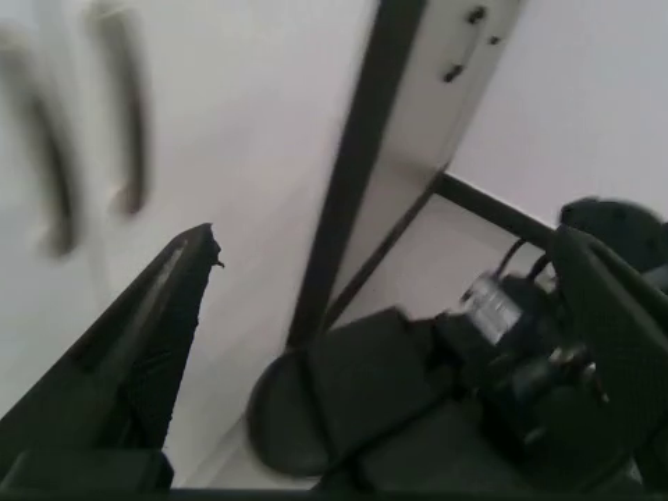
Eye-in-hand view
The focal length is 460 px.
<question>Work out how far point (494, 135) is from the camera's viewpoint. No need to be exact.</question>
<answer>105 centimeters</answer>
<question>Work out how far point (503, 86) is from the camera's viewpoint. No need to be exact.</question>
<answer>98 centimeters</answer>
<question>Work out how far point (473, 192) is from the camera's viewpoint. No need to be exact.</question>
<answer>116 centimeters</answer>
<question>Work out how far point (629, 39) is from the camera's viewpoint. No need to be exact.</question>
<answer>83 centimeters</answer>
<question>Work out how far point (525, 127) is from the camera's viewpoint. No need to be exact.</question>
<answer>101 centimeters</answer>
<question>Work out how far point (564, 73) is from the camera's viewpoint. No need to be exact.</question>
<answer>92 centimeters</answer>
